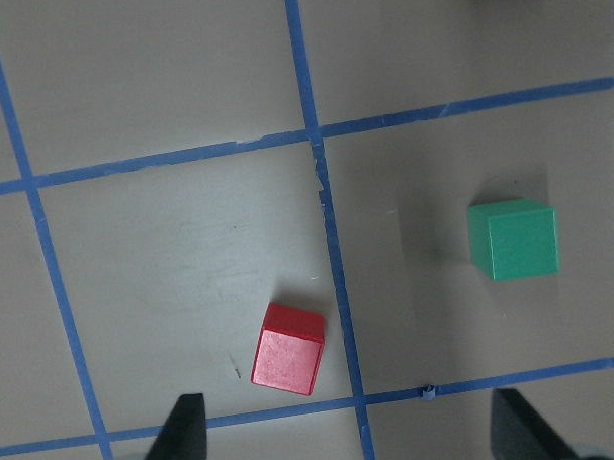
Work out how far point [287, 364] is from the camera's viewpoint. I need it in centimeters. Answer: 36.2
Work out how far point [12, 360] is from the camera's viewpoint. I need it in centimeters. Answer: 42.1
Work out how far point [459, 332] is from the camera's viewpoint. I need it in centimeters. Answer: 40.5
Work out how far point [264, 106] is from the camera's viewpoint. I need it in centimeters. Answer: 37.1
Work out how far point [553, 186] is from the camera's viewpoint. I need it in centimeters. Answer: 37.7
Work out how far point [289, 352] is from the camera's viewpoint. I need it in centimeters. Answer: 36.0
